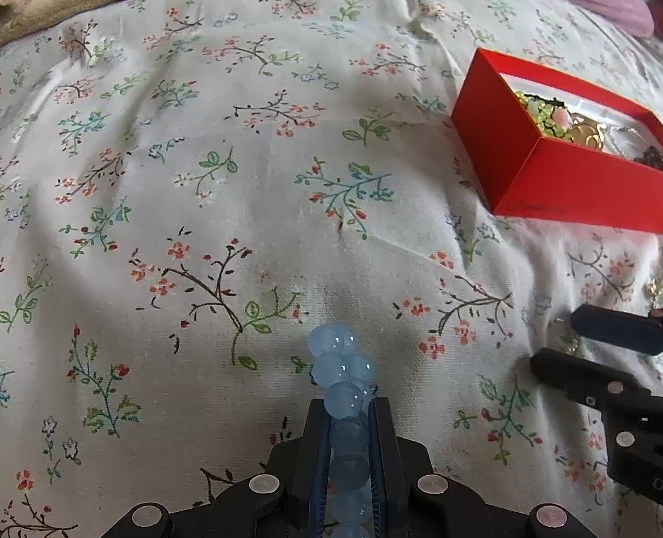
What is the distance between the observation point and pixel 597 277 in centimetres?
17.3

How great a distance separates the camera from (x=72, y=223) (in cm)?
17.4

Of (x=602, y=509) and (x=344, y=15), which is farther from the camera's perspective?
(x=344, y=15)

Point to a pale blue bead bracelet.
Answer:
(346, 387)

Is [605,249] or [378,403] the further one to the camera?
[605,249]

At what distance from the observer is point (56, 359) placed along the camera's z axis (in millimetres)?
135

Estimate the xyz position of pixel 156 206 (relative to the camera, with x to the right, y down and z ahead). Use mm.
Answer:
(-88, -33, 175)

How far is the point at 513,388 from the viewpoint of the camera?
137 millimetres

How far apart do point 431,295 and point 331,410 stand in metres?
0.073

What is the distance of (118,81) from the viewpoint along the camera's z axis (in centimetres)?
26.0

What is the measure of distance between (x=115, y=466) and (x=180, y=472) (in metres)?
0.030

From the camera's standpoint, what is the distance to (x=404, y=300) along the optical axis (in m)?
0.152

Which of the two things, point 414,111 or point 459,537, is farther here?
point 414,111

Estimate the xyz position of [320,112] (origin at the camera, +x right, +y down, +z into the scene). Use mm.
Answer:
(-7, -94, 212)

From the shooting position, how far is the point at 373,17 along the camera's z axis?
30.5 cm

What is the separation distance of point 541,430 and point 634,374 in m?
0.076

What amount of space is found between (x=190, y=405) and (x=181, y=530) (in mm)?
69

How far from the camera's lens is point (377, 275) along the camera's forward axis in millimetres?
157
